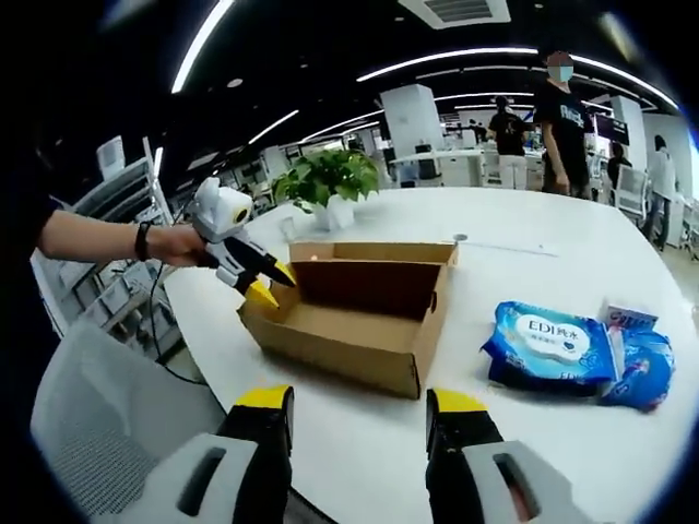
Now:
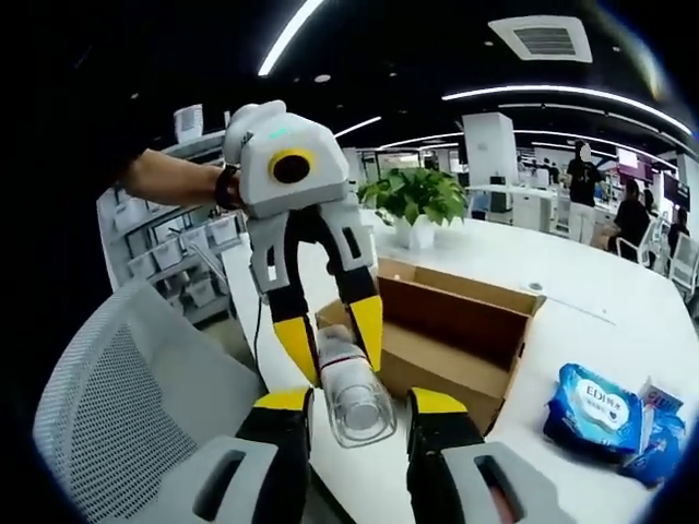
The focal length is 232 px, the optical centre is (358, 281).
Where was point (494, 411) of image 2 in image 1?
[410, 367]
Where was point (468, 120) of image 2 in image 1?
[386, 97]
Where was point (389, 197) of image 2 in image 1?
[299, 185]
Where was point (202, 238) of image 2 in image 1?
[144, 272]
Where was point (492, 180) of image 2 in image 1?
[417, 150]
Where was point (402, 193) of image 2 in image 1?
[311, 178]
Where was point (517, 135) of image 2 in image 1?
[438, 103]
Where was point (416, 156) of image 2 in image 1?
[340, 142]
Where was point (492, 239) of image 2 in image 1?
[414, 203]
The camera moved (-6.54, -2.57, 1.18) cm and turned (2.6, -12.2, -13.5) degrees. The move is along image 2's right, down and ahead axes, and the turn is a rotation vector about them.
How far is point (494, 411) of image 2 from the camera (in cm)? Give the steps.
Match in image 1: (410, 367)
Lens distortion: too large to triangulate
Depth by eye: about 17.3 cm
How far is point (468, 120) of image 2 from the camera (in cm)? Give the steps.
Match in image 1: (386, 97)
Lens distortion: too large to triangulate
Depth by eye: about 409.9 cm
